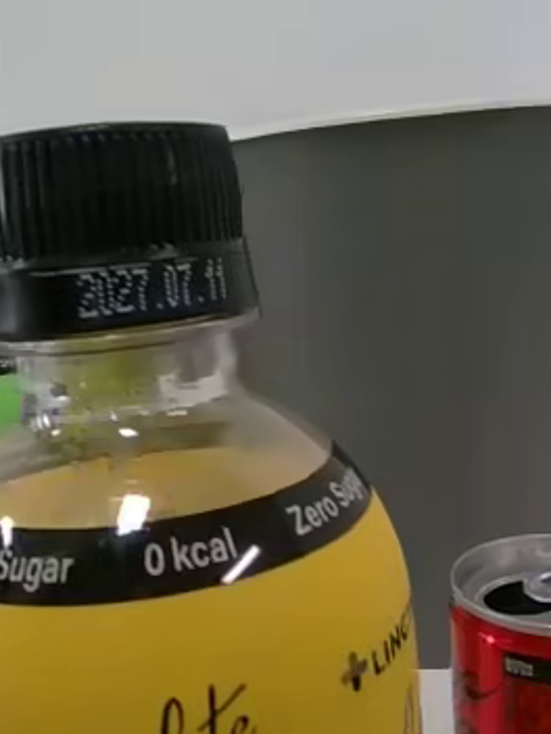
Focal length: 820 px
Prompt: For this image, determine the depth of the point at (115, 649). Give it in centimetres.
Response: Around 7.3 centimetres

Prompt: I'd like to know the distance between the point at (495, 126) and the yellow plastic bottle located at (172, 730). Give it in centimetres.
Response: Around 26.2 centimetres

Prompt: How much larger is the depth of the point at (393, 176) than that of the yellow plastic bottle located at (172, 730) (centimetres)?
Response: Around 22.2 centimetres

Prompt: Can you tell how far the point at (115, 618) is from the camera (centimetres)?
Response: Around 7.4 centimetres

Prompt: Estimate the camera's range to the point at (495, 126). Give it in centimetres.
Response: Around 29.0 centimetres

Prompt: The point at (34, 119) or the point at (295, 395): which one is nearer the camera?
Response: The point at (295, 395)

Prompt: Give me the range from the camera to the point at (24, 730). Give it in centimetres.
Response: Around 7.4 centimetres

